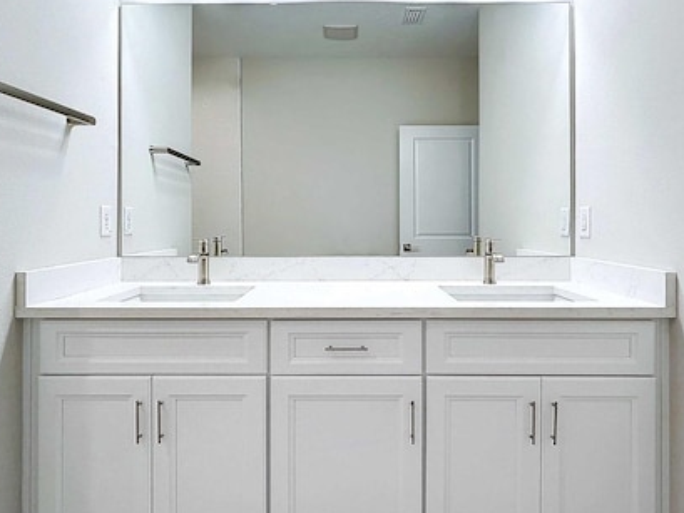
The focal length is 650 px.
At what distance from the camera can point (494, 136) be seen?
2.40 m

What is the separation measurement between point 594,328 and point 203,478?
1.13 m

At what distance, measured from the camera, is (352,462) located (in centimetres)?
178

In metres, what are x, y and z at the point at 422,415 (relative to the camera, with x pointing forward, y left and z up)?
(1.78, -0.22, -0.43)

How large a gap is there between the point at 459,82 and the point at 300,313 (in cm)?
115

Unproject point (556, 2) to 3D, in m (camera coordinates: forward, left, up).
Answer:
(2.36, -0.79, 0.94)

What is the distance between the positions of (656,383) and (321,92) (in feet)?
4.87

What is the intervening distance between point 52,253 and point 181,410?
0.60 meters

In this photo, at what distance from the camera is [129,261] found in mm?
2401

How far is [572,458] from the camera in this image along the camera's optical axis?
177 centimetres

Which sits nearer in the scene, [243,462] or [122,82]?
[243,462]

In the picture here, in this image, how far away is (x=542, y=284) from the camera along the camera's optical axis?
2310mm

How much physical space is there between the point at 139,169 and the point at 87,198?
0.31 metres

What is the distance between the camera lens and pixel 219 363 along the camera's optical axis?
1.78 meters

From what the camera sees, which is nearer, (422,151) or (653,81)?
(653,81)

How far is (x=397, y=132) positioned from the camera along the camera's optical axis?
7.94 feet

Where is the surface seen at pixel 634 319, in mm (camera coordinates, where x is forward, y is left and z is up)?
(1761, -788, -170)

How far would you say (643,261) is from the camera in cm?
188

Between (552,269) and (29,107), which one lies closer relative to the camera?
(29,107)

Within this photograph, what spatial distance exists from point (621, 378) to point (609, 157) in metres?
0.72

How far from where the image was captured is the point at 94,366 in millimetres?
1781
